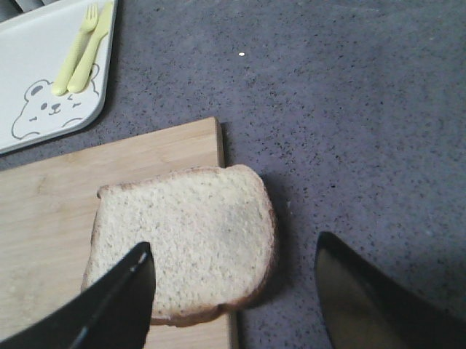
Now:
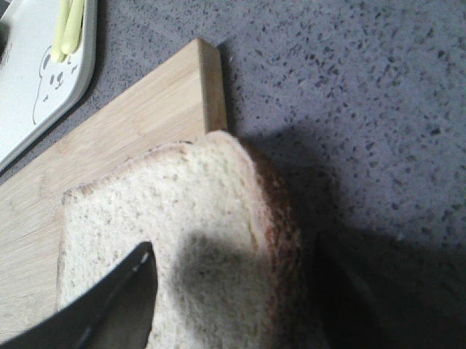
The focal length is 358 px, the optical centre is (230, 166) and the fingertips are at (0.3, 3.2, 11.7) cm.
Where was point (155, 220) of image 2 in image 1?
[194, 205]
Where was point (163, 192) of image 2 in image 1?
[200, 191]
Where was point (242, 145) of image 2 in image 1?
[255, 173]
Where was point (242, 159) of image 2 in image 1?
[256, 179]
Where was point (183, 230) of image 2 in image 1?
[215, 210]
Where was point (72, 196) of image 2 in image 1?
[109, 190]
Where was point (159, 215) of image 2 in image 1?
[198, 203]
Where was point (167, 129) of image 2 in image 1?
[188, 161]
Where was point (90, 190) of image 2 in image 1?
[130, 187]
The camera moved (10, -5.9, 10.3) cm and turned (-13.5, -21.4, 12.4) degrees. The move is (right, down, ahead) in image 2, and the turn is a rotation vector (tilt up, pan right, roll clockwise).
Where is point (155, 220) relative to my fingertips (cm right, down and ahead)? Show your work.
In image 1: (194, 205)
Lens distortion: small
With the camera's turn undone = (194, 205) rotated by (13.5, 21.4, -12.4) degrees = (330, 112)
Shift in x = 330 − 155 = 175 px
Pixels from centre = 330 − 230 = 100 px
Depth = (focal length × move right − pixels from centre × move ahead) / shift = (358 × 10 − 100 × 10.3) / 175 = (3580 − 1030) / 175 = 2550 / 175 = 14.6 cm
Right of the camera = (x − centre x) × depth / focal length = (155 − 230) × 14.6 / 358 = -3.1 cm
Down from the camera = (y − centre y) × depth / focal length = (220 − 166) × 14.6 / 358 = 2.2 cm
Offset = (right, down, depth) − fingertips = (-3.1, 2.2, 14.6) − (0.3, 3.2, 11.7) = (-3.4, -1.0, 2.9) cm
Would the fingertips close on that exact spot? no
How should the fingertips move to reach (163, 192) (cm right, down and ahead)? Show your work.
In image 1: (200, 191)
Lens distortion: small
With the camera's turn undone = (200, 191) rotated by (13.5, 21.4, -12.4) degrees = (334, 96)
Shift in x = 334 − 163 = 171 px
Pixels from centre = 334 − 230 = 104 px
Depth = (focal length × move right − pixels from centre × move ahead) / shift = (358 × 10 − 104 × 10.3) / 171 = (3580 − 1071.2) / 171 = 2508.8 / 171 = 14.7 cm
Right of the camera = (x − centre x) × depth / focal length = (163 − 230) × 14.7 / 358 = -2.8 cm
Down from the camera = (y − centre y) × depth / focal length = (192 − 166) × 14.7 / 358 = 1.1 cm
Offset = (right, down, depth) − fingertips = (-2.8, 1.1, 14.7) − (0.3, 3.2, 11.7) = (-3.1, -2.1, 3.0) cm
Would the fingertips close on that exact spot? no
